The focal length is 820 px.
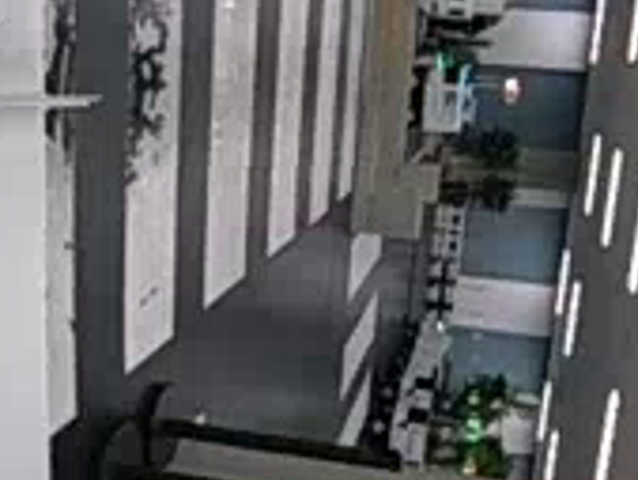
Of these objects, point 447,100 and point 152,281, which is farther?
point 447,100

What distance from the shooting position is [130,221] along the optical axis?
2531 mm

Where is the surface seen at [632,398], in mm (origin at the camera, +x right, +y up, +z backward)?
(2923, -1489, -7693)

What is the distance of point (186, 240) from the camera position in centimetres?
304.2

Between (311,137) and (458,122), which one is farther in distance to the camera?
(458,122)

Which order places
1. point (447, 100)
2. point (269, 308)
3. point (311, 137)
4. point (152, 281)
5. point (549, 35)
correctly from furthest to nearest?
point (549, 35), point (447, 100), point (311, 137), point (269, 308), point (152, 281)

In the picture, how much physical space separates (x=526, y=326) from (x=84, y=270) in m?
11.791

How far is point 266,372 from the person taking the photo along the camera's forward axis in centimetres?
443.6

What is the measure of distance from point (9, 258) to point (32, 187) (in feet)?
0.186

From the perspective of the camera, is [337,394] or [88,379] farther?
[337,394]

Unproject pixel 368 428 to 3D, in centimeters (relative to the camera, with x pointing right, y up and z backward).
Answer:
(53.4, -209.6, -905.8)

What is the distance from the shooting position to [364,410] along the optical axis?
8788 mm

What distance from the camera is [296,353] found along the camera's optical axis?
16.994 ft

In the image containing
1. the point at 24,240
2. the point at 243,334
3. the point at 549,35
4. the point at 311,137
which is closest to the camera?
the point at 24,240

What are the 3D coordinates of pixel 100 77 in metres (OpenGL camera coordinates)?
(-0.602, 0.445, -2.235)

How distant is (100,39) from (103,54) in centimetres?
5.2

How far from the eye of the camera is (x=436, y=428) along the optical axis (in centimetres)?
1032.3

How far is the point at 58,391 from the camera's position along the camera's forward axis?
219.9 cm

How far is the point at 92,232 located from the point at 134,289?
361 millimetres

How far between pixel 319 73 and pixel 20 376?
14.573 feet

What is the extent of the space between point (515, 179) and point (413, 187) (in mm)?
6588

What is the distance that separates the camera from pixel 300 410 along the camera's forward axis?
548.9cm

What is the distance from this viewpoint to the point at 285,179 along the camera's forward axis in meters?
4.378
